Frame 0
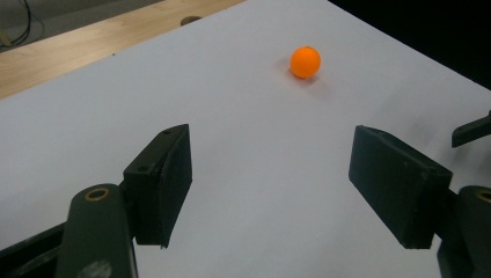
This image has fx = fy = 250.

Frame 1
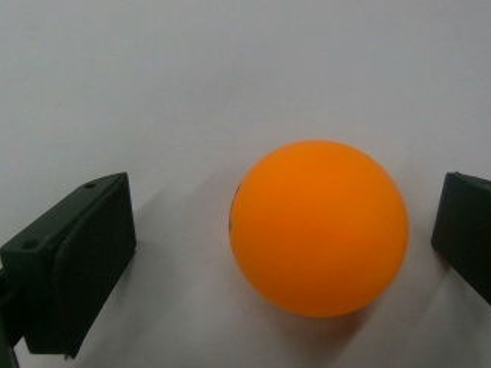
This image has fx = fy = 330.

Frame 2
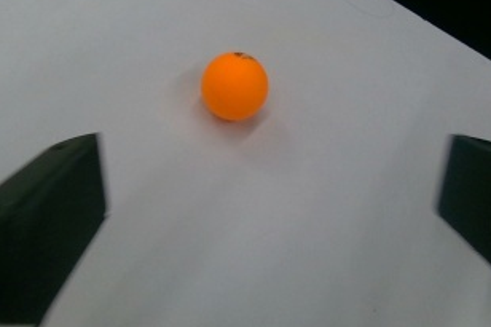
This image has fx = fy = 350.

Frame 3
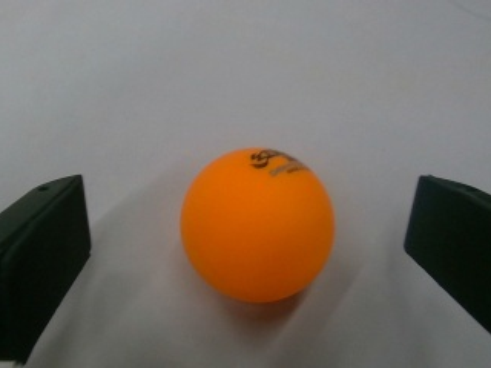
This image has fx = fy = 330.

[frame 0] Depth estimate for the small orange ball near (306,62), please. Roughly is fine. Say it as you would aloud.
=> Thirteen inches.
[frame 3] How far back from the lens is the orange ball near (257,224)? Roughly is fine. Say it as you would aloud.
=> Three inches.
